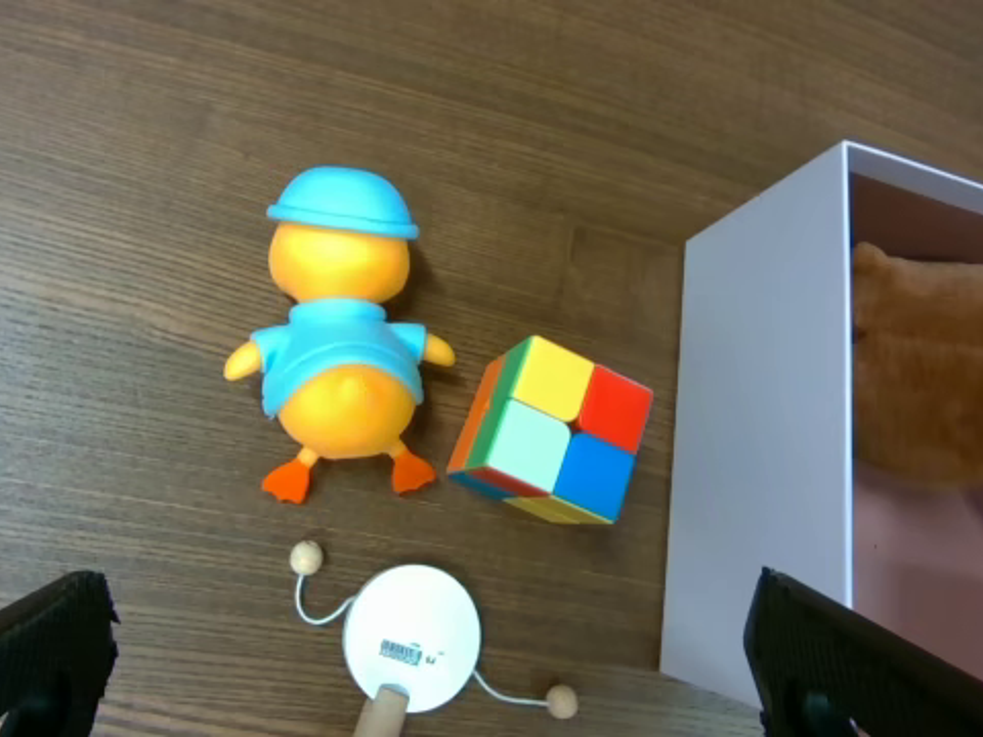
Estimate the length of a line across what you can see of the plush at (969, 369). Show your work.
Physical span ≈ 8.9 cm
Endpoints: (969, 265), (969, 482)
Apparent span = 482 - 265 = 217 px
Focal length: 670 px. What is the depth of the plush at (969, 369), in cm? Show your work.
Depth = focal length · physical span / apparent span = 670 · 8.9 / 217 = 27.5 cm
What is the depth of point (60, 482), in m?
0.229
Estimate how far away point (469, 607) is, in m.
0.244
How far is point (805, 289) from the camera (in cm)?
23.4
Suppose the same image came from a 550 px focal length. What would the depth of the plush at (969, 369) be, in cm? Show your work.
Depth = focal length · physical span / apparent span = 550 · 8.9 / 217 = 22.6 cm
